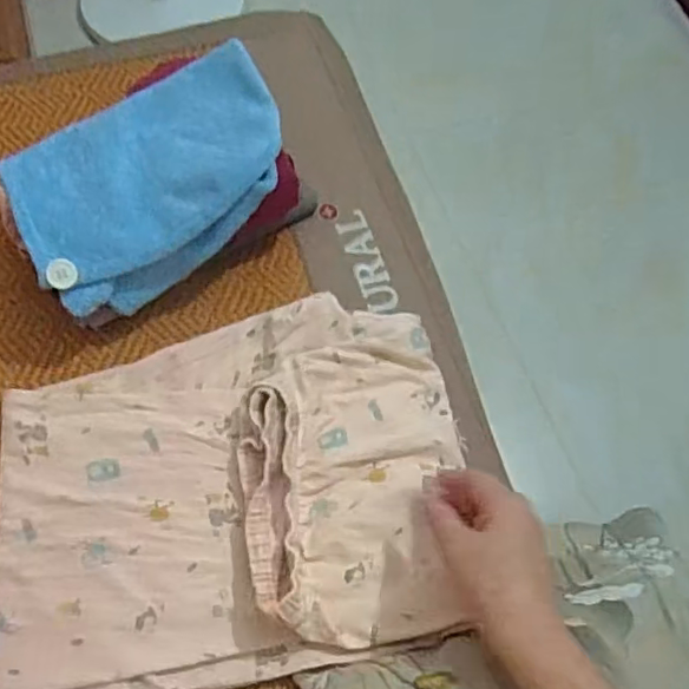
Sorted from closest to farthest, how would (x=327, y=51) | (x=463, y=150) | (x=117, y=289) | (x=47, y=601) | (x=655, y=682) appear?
(x=655, y=682), (x=47, y=601), (x=117, y=289), (x=327, y=51), (x=463, y=150)

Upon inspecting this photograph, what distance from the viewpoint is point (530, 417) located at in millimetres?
1144

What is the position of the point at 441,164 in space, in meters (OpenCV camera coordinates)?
(0.198, -0.367, 1.421)

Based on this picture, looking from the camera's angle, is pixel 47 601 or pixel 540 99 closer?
pixel 47 601

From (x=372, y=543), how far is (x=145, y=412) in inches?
7.88

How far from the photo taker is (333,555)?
0.50 metres

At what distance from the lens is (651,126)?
4.510ft

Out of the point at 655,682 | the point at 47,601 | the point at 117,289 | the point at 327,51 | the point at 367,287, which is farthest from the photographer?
the point at 327,51

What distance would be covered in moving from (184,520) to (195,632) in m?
0.08

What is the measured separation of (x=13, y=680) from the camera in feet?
1.51

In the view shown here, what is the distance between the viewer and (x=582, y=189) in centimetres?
138.4

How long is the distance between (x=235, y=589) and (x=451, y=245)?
35.70 inches

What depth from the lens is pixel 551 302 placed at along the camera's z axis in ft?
4.11

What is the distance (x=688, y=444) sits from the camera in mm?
1154

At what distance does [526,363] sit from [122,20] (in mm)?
1147

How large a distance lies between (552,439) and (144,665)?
31.41 inches

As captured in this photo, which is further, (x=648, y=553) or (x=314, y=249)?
(x=314, y=249)

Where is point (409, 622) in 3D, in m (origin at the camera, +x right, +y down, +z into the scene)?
(0.044, 0.187, 0.476)

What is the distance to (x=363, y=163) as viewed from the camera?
2.242ft

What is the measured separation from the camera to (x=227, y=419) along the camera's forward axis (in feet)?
1.81

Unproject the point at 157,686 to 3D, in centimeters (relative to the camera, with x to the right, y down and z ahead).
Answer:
(-12.6, 22.9, 47.4)

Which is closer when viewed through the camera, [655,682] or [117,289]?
[655,682]

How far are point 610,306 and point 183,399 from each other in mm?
951
